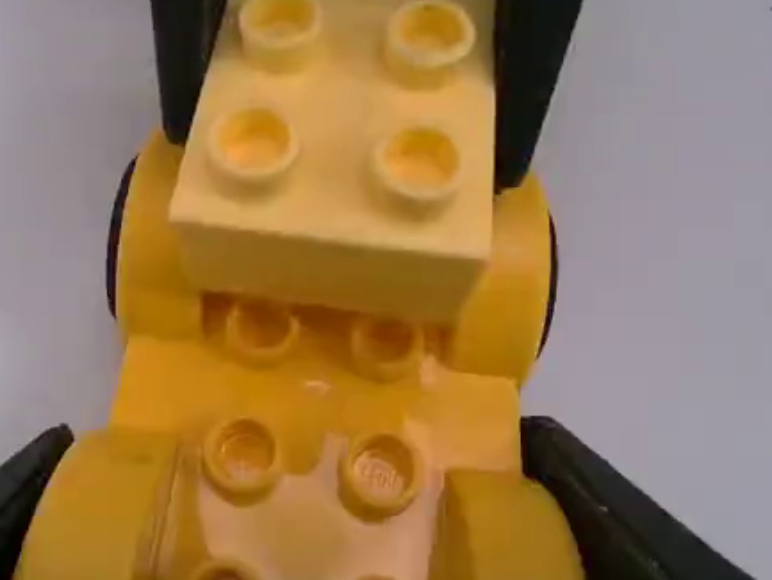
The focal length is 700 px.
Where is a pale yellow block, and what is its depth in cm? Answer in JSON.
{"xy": [330, 129], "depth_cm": 7.6}
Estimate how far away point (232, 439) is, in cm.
8.1
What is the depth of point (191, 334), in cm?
8.7
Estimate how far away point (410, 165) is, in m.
0.07
